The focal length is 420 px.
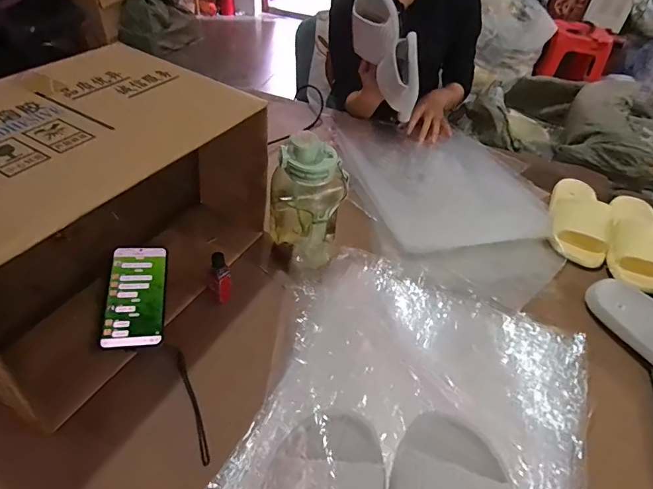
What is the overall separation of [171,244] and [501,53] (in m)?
2.190

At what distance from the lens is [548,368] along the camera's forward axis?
20.92 inches

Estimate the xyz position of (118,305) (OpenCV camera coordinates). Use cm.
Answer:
(-27.4, 8.0, 55.5)

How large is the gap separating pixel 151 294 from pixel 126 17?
7.886ft

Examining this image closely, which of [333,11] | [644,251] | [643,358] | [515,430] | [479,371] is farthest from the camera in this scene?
[333,11]

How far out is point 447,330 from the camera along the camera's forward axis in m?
0.572

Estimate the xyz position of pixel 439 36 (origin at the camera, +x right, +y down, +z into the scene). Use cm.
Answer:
(29.4, -54.1, 105.8)

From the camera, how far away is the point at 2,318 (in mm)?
515

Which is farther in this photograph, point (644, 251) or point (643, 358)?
point (644, 251)

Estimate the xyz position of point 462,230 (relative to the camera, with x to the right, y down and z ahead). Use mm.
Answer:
(250, -27, 761)

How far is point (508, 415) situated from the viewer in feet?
1.653

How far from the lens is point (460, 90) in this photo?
1110mm

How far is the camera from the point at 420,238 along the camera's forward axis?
75.0 cm

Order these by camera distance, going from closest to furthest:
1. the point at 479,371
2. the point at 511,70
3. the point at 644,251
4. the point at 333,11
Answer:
the point at 479,371
the point at 644,251
the point at 333,11
the point at 511,70

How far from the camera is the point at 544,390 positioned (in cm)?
51.8

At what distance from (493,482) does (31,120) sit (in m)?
0.581

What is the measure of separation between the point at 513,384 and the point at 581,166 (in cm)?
68.2

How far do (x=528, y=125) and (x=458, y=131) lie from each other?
26.5 centimetres

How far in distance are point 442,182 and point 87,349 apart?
2.194 ft

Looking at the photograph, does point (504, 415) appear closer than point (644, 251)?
Yes

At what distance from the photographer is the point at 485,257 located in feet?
2.370

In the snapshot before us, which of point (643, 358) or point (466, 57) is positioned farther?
point (466, 57)

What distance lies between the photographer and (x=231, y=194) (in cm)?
69.8
